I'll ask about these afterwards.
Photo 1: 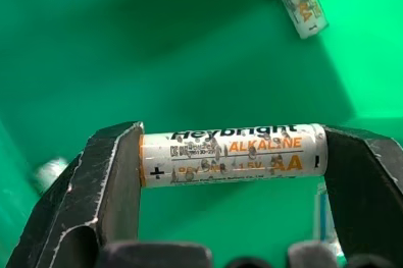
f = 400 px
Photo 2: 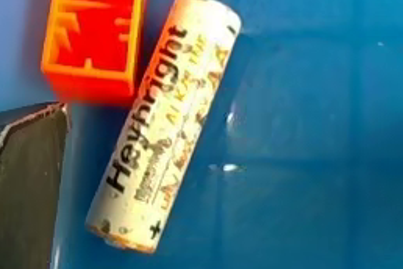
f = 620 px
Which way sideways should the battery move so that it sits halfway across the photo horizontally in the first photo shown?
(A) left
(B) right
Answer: (A) left
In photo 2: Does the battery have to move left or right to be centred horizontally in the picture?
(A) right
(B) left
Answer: (A) right
